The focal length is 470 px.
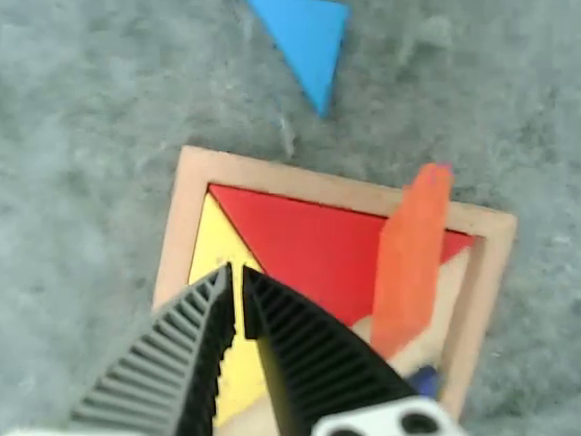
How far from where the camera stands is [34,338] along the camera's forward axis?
158 mm

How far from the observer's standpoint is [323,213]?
0.525 ft

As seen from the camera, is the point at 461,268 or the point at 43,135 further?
the point at 461,268

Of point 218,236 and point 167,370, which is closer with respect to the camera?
point 167,370

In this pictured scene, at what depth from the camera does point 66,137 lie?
0.491 ft

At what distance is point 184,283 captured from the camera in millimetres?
155

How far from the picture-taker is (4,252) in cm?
15.1

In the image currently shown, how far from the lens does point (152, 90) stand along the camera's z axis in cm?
15.3

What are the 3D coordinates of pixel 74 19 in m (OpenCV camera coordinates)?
(-0.067, -0.062, 0.146)

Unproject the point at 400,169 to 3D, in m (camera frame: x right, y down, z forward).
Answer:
(0.040, -0.018, 0.172)

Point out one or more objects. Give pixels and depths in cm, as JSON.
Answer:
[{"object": "blue triangle", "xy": [306, 30], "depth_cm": 15.0}, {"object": "wooden tray", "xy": [265, 178], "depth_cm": 15.4}, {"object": "red triangle", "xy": [308, 244], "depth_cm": 16.1}]

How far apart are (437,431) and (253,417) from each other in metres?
0.115

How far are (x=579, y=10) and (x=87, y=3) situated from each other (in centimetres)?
17.3

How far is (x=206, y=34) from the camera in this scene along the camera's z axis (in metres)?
0.153

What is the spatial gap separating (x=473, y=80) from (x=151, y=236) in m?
0.127

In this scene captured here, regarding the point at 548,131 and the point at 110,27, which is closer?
the point at 110,27

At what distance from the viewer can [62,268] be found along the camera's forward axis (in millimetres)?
155
